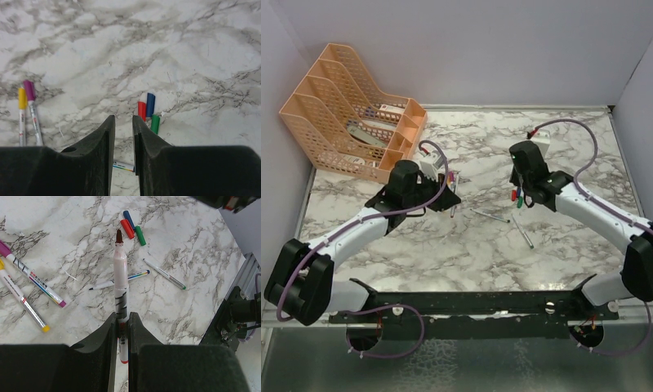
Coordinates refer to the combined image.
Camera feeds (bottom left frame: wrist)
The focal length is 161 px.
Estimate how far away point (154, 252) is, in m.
0.364
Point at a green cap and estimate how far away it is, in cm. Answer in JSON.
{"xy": [140, 236], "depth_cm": 34.1}
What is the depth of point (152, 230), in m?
0.375
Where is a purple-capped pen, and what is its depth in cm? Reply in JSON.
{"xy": [33, 276], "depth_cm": 22.4}
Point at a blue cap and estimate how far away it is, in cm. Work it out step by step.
Position in the image: (129, 218)
Opposite edges: (125, 210), (132, 229)
Span in pixels = √((132 − 125)² + (229 − 210)²) = 20 px
True span ≈ 4.1 cm
Depth = focal length × true span / span in pixels = 161 × 4.1 / 20 = 33.0 cm
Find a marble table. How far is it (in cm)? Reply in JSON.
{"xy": [196, 249], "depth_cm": 44.9}
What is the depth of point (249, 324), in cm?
50.8
